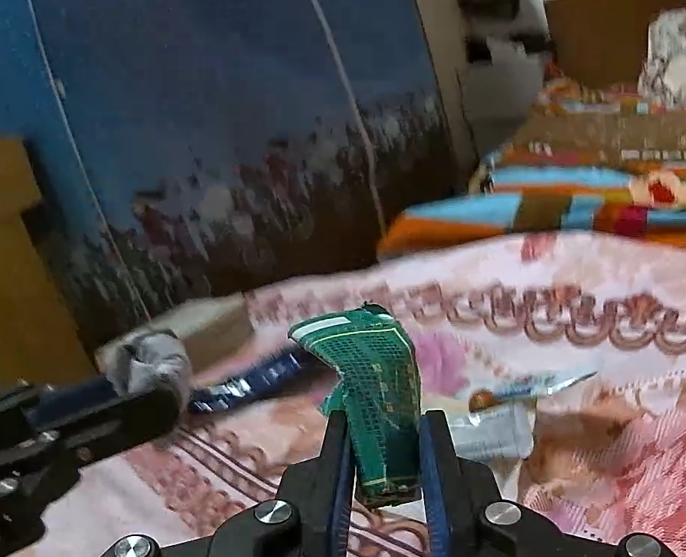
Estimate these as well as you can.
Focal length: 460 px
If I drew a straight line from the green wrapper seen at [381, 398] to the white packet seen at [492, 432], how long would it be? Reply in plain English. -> The straight-line distance between the green wrapper seen at [381, 398] and the white packet seen at [492, 432] is 0.080 metres.
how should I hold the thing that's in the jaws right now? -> Grip it lightly but steadily, since it's thin and bends easily.
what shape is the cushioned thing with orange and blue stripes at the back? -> Broad and flat, like a bed
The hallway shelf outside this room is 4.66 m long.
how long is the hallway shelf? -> The hallway shelf is 4.66 m long.
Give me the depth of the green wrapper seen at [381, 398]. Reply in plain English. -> The z-distance from the camera to the green wrapper seen at [381, 398] is 0.115 metres.
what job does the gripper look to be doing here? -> Picking up small items off a bed
